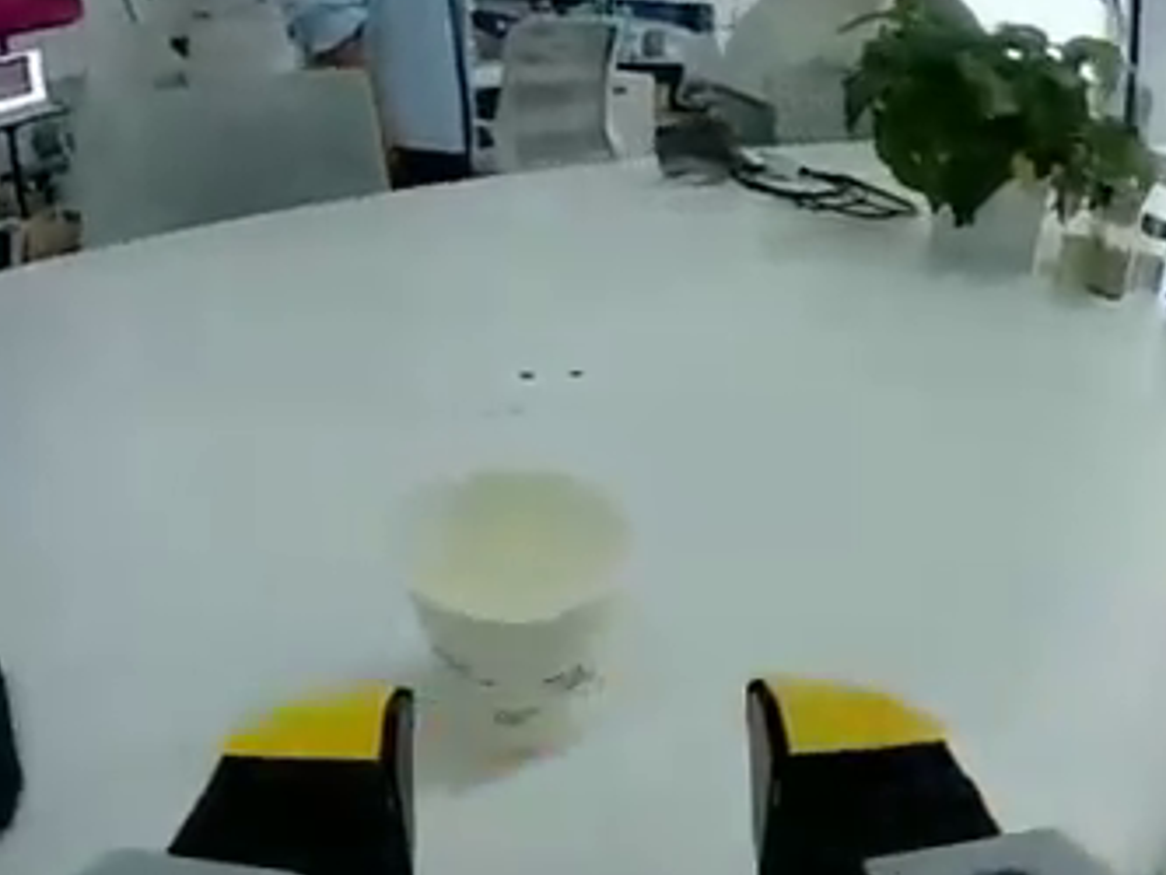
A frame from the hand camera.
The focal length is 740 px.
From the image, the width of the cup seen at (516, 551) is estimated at 5.9 cm.
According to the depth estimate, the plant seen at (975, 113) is 65.1 cm from the camera.
